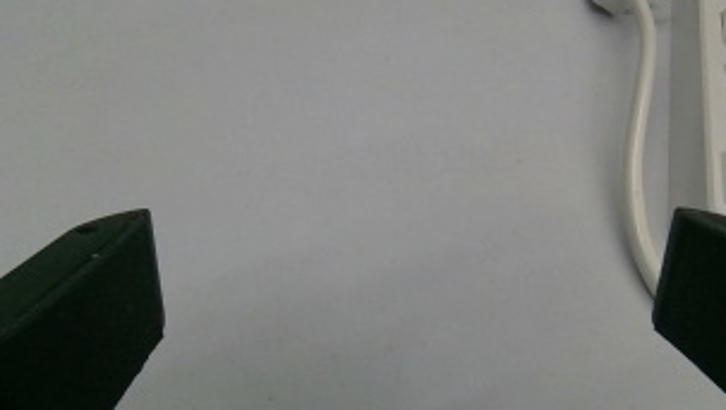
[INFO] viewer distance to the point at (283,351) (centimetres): 15.0
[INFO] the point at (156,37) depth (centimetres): 23.1
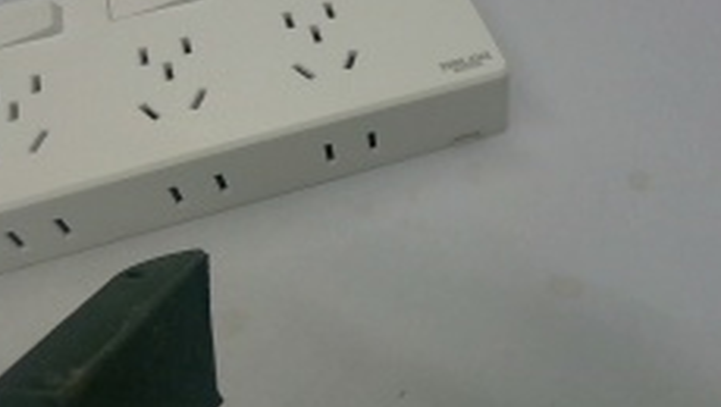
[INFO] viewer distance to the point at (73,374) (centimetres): 6.8
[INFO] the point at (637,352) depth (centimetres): 16.3
